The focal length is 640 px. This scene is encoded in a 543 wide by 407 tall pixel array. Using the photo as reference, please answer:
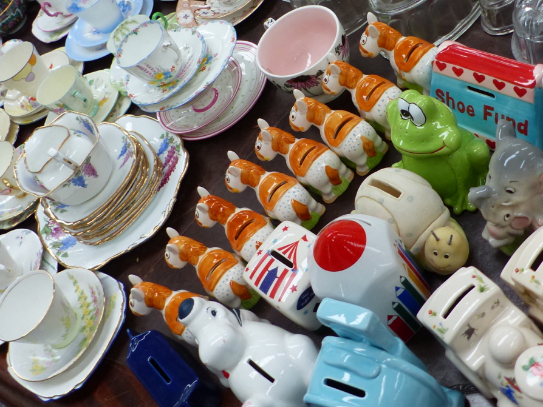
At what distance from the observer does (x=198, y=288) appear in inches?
44.6

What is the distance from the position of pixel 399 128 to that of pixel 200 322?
39 cm

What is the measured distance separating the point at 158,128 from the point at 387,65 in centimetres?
50

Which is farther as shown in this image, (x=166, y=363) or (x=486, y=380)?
(x=166, y=363)

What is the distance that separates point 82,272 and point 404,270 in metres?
0.64

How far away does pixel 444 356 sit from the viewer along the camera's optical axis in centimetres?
85

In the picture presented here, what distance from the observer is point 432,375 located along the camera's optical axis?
82 cm

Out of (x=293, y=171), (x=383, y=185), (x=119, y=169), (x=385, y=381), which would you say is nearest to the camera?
(x=385, y=381)

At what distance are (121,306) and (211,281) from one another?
24 centimetres

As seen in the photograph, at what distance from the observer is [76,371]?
3.72 ft

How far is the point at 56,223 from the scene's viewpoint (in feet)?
4.48

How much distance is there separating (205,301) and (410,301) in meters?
0.29

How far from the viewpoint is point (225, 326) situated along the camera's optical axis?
0.88 meters

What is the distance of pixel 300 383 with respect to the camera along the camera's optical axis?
2.78 feet

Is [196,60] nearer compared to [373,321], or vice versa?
[373,321]

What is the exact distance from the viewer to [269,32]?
48.0 inches

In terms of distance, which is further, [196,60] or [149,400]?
[196,60]

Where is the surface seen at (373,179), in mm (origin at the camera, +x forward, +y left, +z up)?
(922, -150, 36)

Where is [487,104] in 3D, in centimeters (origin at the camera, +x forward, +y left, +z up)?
(91, -32, 15)

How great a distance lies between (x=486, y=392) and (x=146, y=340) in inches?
19.0

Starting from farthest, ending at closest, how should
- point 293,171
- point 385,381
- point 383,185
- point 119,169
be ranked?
point 119,169
point 293,171
point 383,185
point 385,381

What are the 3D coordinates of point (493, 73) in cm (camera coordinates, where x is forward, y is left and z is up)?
(87, -31, 18)

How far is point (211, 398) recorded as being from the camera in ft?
3.09
